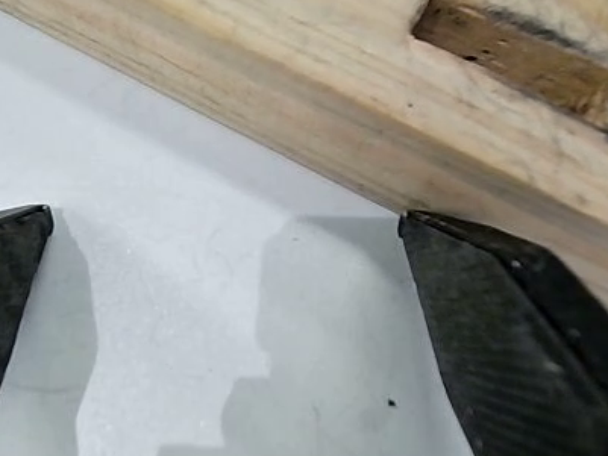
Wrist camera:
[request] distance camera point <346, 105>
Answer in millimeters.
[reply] I'd estimate 76 mm.
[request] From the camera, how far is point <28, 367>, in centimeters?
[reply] Depth: 8.7 cm.
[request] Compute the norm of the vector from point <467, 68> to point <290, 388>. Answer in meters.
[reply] Approximately 0.067 m.
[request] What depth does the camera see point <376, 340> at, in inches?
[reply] I'd say 4.0 in.
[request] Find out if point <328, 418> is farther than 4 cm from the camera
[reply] yes
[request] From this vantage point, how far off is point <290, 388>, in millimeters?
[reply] It's roughly 95 mm from the lens.
